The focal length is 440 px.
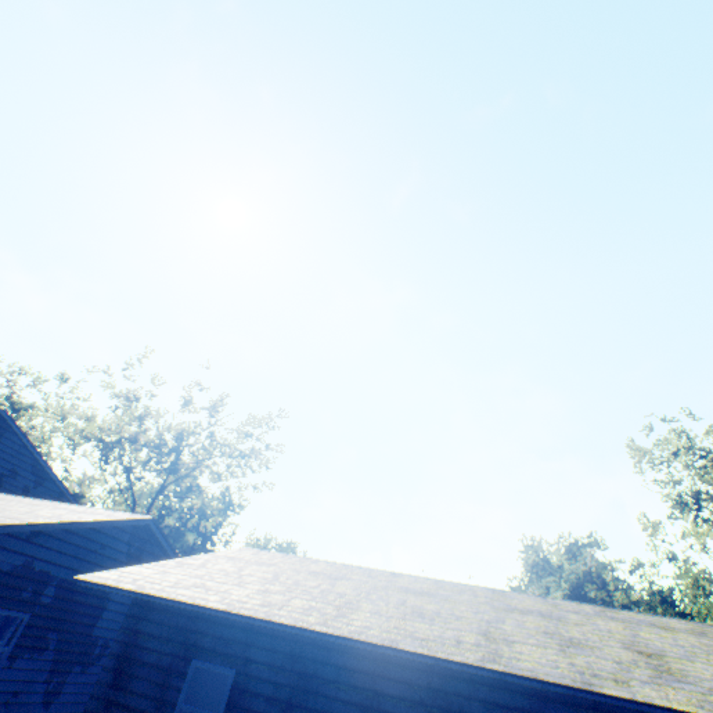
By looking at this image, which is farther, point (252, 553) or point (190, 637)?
point (252, 553)

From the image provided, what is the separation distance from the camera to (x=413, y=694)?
7.88 metres

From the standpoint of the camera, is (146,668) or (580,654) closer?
(580,654)

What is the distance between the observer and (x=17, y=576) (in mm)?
11153

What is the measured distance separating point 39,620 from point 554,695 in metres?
12.5

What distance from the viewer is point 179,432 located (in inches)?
1409

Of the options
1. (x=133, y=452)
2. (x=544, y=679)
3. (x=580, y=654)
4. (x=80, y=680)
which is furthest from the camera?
(x=133, y=452)

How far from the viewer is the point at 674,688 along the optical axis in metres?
6.62

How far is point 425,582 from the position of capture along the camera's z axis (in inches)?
506

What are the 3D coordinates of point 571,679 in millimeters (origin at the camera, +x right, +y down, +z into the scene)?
(3306, 4980, 6609)

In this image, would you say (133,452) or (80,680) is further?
(133,452)

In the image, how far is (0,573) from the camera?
10794 mm

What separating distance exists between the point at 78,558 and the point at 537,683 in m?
12.3

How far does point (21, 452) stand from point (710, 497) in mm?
36299

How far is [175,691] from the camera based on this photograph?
29.3 ft

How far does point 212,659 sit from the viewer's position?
9112 mm

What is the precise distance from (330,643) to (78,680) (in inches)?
360

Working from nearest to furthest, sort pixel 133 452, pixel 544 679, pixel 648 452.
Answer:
pixel 544 679, pixel 648 452, pixel 133 452

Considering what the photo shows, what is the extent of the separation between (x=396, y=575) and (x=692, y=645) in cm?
737

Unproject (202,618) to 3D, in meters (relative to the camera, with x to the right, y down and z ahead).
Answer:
(-3.35, 5.77, 9.67)

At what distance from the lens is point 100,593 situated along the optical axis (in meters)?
13.4

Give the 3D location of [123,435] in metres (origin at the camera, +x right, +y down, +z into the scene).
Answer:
(-20.17, 7.03, 39.01)

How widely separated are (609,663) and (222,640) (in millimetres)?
7480
